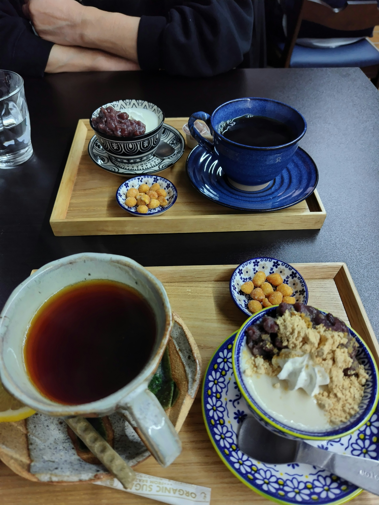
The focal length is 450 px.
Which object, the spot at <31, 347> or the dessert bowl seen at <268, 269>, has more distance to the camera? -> Ranking the spot at <31, 347> and the dessert bowl seen at <268, 269> by depth, the farther comes out as the dessert bowl seen at <268, 269>.
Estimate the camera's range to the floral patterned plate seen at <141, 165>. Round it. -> The z-distance from the camera to the floral patterned plate seen at <141, 165> is 57 cm.
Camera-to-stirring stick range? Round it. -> The camera sees the stirring stick at a depth of 31 cm.
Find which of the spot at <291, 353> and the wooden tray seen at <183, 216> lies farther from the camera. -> In terms of distance to the camera, between the spot at <291, 353> and the wooden tray seen at <183, 216> the larger belongs to the wooden tray seen at <183, 216>.
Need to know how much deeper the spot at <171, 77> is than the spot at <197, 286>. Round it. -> Taking the spot at <197, 286> as the reference, the spot at <171, 77> is farther away by 32 cm.
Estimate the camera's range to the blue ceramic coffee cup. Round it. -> From the viewpoint of this photo, the blue ceramic coffee cup is 46 cm away.
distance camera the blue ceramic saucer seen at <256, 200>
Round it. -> The distance between the lens and the blue ceramic saucer seen at <256, 200> is 51 cm.
